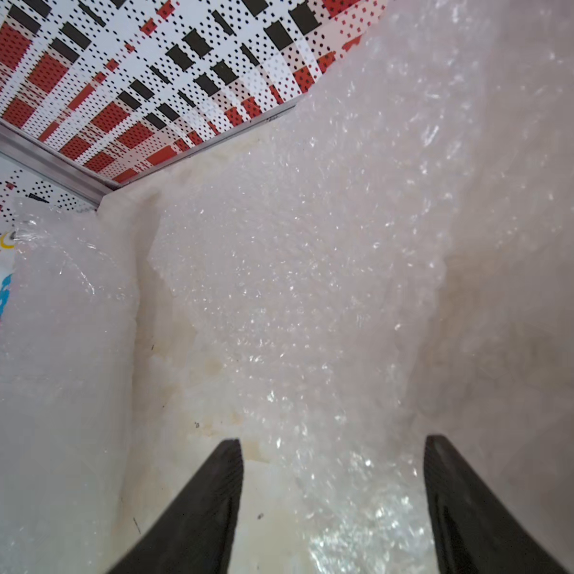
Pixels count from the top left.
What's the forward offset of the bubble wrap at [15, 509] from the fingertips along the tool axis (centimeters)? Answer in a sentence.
In the gripper's forward direction, the gap from the tips to the bubble wrap at [15, 509] measures 4.5 centimeters.

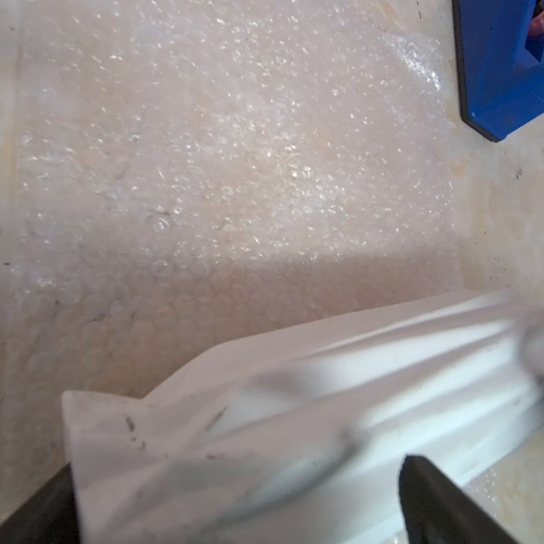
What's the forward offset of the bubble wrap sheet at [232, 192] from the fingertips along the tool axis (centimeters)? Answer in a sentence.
In the gripper's forward direction, the gap from the tips to the bubble wrap sheet at [232, 192] measures 12.5 centimeters.

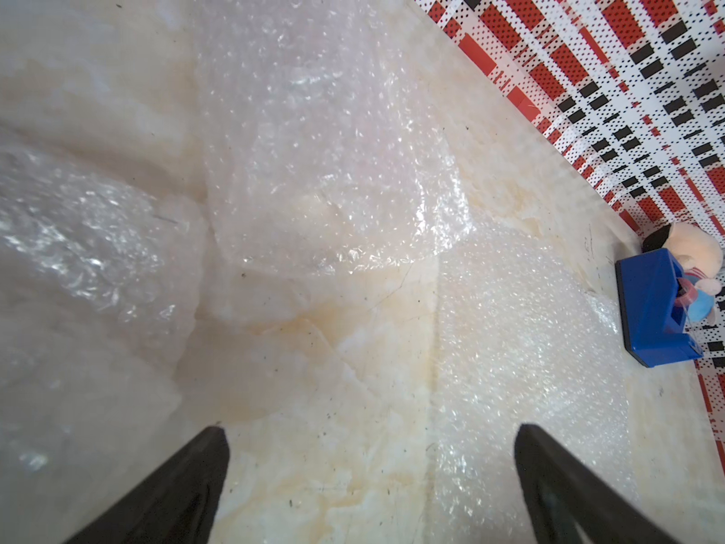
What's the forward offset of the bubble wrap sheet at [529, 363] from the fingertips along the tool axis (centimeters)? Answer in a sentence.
In the gripper's forward direction, the gap from the tips to the bubble wrap sheet at [529, 363] measures 15.7 centimeters.

